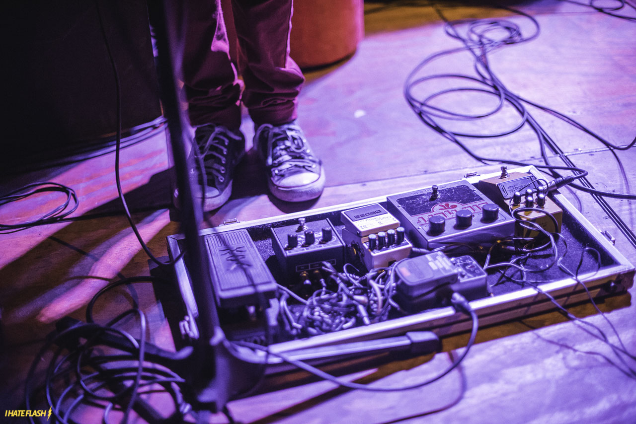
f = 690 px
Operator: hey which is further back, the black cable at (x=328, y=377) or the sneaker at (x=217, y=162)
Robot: the sneaker
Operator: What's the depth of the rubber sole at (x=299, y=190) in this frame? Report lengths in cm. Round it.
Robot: about 119 cm
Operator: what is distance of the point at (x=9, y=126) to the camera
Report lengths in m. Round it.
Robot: about 1.35 m
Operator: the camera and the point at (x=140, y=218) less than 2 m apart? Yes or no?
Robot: yes
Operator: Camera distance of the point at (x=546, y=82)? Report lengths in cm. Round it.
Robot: about 158 cm
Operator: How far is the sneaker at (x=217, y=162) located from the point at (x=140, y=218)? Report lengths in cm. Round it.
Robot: about 16 cm
